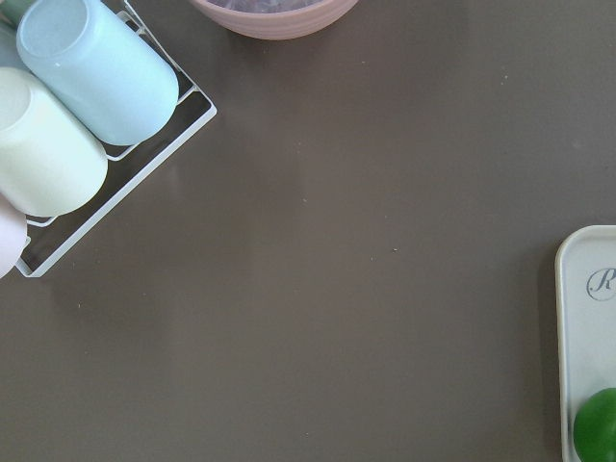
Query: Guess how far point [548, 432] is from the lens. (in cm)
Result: 36.7 centimetres.
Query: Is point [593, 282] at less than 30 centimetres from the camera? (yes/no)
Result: No.
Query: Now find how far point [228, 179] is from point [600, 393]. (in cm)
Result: 35.3 centimetres.
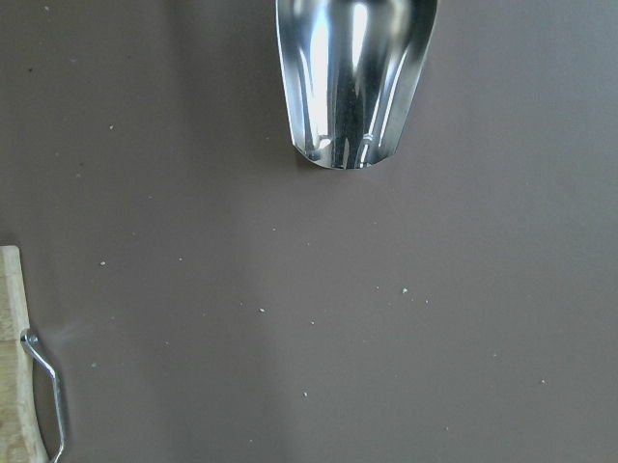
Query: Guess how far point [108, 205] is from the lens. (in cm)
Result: 31.5 centimetres.
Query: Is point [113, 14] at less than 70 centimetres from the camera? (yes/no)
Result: Yes.
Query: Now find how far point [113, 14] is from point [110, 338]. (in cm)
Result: 22.7 centimetres.
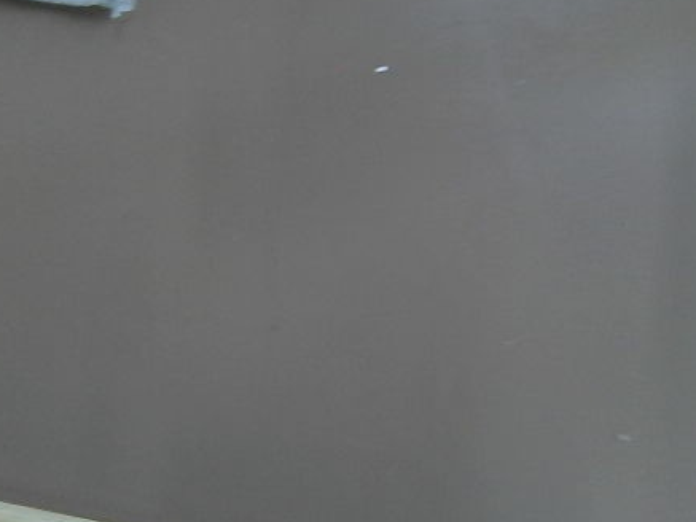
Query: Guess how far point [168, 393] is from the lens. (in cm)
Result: 33.0 centimetres.
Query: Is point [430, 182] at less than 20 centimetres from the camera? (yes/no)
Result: No.
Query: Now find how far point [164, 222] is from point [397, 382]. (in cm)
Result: 12.8 centimetres.
